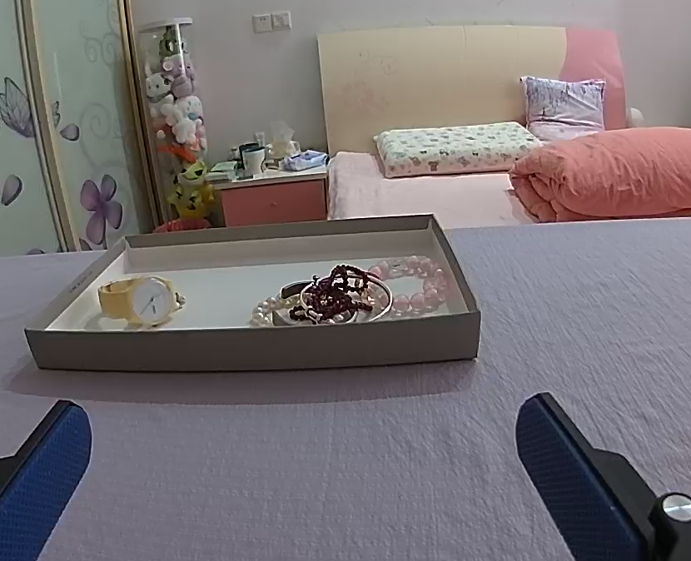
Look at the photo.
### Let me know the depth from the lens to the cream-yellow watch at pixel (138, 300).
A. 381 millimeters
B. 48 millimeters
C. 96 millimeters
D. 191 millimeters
A

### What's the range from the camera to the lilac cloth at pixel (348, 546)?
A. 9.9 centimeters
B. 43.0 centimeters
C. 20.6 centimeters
C

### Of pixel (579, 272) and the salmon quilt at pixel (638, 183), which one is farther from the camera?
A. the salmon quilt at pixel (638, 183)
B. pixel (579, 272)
A

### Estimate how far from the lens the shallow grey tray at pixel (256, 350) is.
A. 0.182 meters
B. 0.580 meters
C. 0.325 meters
C

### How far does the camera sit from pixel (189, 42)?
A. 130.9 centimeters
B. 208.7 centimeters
B

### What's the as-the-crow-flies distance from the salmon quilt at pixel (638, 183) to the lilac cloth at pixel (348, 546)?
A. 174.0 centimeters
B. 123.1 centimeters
B

